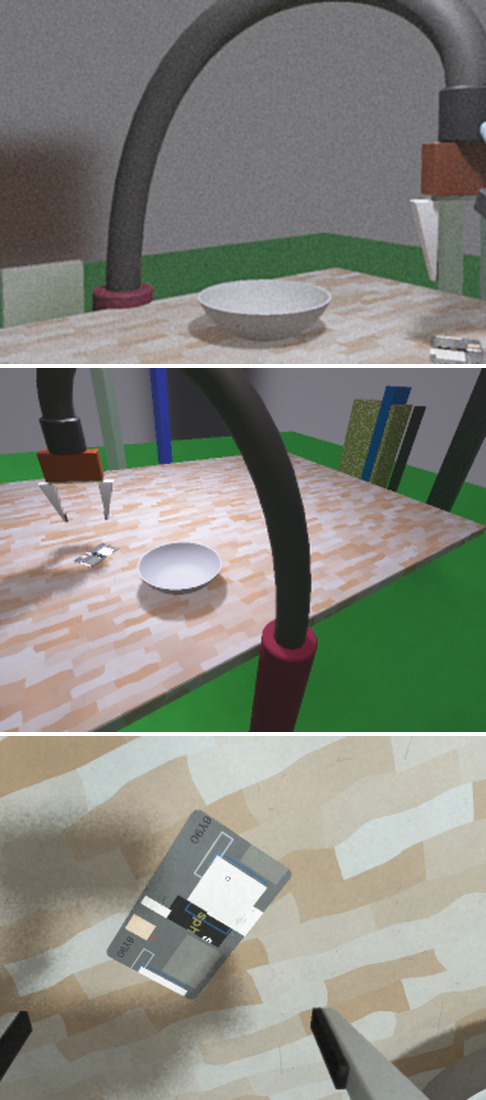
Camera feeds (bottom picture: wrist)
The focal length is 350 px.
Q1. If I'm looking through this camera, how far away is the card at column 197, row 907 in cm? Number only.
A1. 16.7

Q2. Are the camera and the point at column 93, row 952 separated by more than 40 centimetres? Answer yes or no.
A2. no

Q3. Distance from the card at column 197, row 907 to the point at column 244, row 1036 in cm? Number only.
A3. 8.5

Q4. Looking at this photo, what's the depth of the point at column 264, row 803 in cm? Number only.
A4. 15.2

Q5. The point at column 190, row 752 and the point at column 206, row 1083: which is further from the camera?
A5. point at column 206, row 1083

